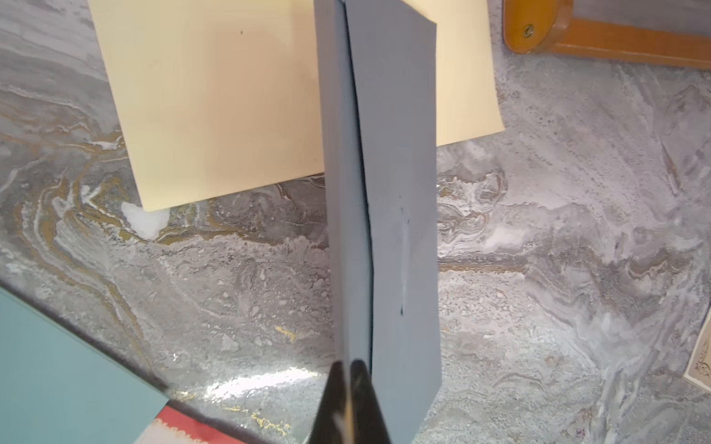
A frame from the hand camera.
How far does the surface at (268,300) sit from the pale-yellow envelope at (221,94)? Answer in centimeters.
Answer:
10.7 centimeters
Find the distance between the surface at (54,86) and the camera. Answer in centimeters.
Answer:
13.3 centimeters
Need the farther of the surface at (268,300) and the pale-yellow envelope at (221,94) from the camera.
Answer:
The surface at (268,300)
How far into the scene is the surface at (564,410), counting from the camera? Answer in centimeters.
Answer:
27.4 centimeters
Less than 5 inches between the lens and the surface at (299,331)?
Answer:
No
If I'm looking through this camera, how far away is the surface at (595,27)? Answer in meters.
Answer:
0.200 meters
